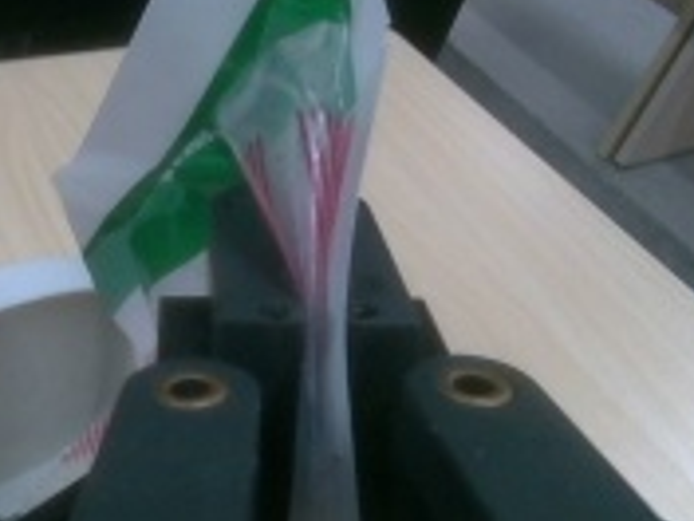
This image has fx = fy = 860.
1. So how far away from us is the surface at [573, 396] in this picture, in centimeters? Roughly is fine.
45 cm
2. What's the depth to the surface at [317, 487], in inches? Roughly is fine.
3 in
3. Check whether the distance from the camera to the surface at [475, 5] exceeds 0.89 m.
yes
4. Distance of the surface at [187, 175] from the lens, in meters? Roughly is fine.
0.12 m
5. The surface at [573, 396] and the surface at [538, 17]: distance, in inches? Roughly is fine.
72 in
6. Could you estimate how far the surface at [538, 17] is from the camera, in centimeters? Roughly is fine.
214 cm
